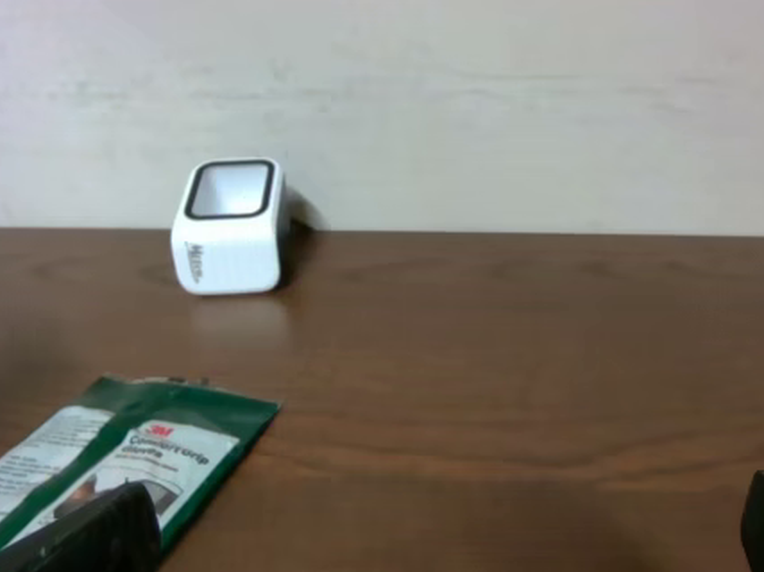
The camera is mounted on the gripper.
how much left or right till im lined up with the packet located at x=161, y=433
Roughly is fine.

left by 16cm

What's the forward offset of the packet located at x=161, y=433 from the fingertips along the tool axis? Roughly is fine.

approximately 20cm

